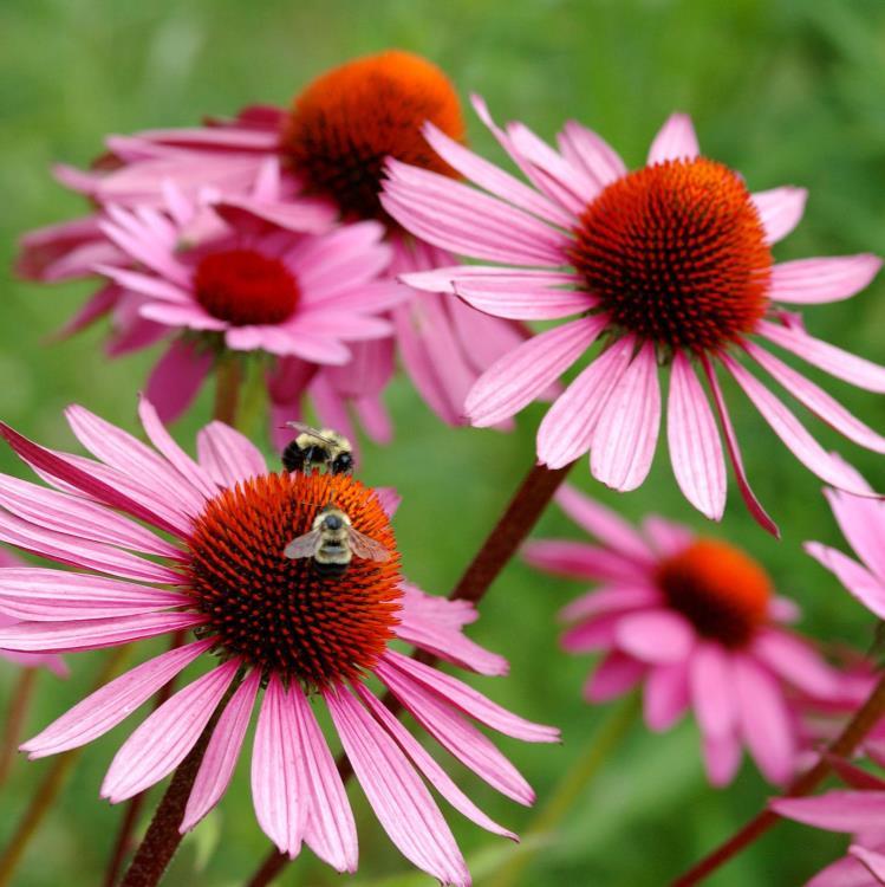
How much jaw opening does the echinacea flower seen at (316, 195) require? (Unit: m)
0.103 meters
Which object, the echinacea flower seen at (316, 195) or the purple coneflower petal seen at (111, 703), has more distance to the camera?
the echinacea flower
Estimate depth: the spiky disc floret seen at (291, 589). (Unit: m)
0.308 meters
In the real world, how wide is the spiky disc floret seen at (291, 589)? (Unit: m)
0.035 meters
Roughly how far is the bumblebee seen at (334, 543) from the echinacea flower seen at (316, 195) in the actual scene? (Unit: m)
0.140 meters
